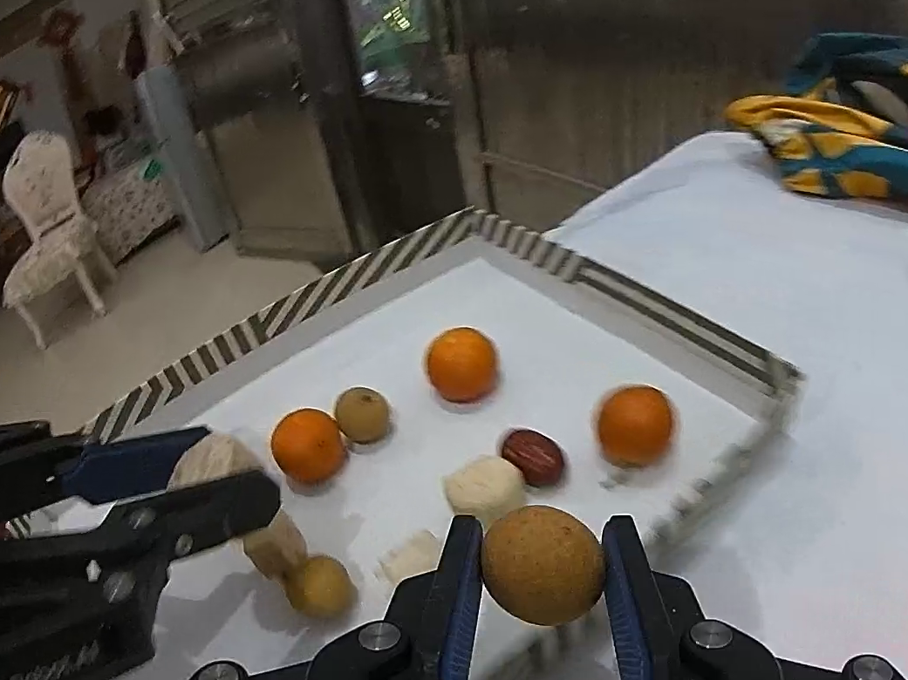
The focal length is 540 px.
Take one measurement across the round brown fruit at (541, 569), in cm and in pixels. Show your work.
True size ≈ 2.6 cm
Edges: (531, 624), (554, 507)
Apparent size = √((554 − 531)² + (624 − 507)²) = 119 px
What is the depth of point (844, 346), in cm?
25.4
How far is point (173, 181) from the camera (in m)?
2.068
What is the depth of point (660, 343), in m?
0.249
